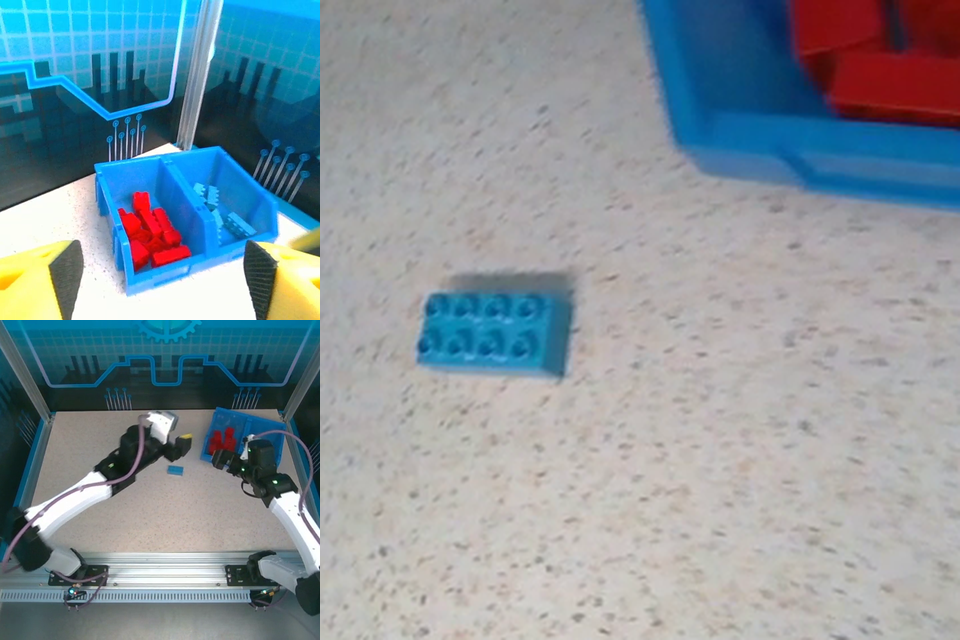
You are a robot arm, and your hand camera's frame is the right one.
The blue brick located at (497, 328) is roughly 3.1 centimeters across.
